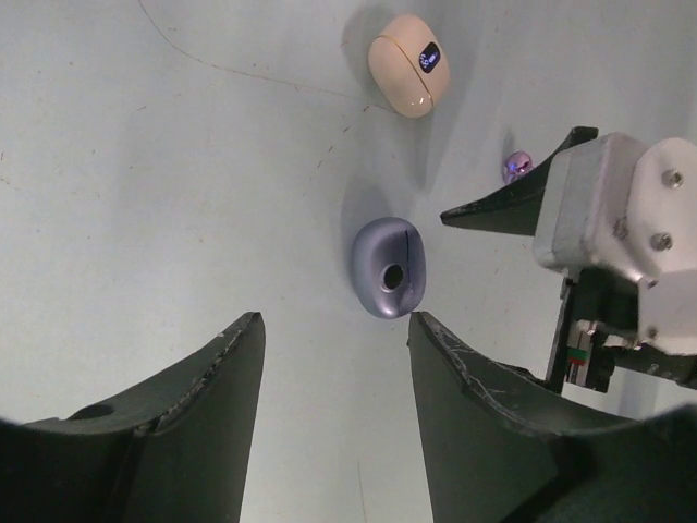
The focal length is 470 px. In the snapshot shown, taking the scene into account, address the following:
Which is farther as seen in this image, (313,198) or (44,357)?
(313,198)

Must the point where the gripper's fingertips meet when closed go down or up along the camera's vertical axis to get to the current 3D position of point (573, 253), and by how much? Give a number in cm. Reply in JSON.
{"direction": "up", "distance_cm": 2.2}

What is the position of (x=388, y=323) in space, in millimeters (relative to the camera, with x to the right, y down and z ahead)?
(27, 42, 321)

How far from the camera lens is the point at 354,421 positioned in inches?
12.58

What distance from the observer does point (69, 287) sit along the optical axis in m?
0.206

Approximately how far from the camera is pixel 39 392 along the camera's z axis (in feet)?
0.679

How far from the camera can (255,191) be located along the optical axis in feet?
0.816

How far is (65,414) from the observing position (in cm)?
21.5

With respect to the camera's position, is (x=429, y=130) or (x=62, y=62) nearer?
(x=62, y=62)

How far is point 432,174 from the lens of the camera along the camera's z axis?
32.0cm

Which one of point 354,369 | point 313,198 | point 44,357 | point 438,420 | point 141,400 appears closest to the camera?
point 141,400

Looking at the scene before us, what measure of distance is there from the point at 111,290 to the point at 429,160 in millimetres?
209

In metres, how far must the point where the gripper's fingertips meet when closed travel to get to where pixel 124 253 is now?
0.124

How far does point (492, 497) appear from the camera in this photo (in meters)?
0.066

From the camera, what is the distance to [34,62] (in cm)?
18.5

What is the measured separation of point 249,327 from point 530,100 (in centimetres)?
32.6

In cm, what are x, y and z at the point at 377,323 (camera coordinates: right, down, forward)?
(1.9, 4.1, 31.5)

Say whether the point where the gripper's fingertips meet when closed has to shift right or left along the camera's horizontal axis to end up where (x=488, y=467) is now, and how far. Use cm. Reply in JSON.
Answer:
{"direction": "right", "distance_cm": 2.4}

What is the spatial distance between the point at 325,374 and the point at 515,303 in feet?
0.628

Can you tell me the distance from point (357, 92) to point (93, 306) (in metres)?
0.183

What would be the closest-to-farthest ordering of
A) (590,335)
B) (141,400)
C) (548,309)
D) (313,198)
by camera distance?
(141,400) < (590,335) < (313,198) < (548,309)

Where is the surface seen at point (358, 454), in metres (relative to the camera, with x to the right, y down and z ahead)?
(0.007, 0.135, 0.327)

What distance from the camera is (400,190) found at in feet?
1.005

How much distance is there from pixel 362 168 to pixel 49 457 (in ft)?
0.837

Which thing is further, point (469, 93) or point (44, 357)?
point (469, 93)

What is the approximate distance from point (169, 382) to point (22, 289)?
15.1 cm

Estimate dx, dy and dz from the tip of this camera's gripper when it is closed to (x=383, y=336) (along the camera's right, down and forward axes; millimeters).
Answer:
(28, 32, 171)
